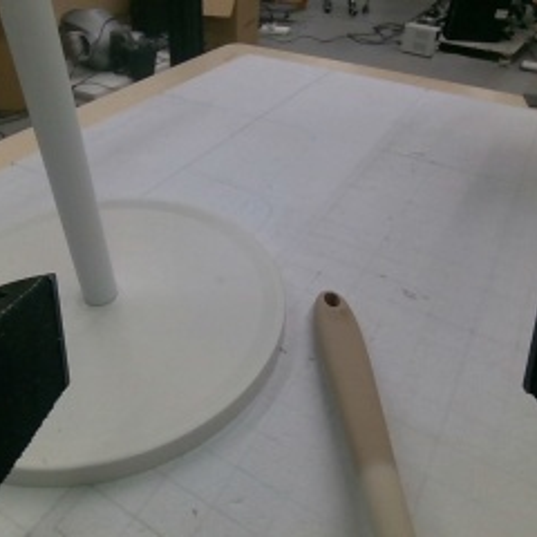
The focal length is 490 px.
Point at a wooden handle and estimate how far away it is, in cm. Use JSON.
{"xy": [338, 341], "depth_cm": 24.7}
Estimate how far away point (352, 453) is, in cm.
19.5
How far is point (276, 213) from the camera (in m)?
0.37
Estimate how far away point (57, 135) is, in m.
0.20
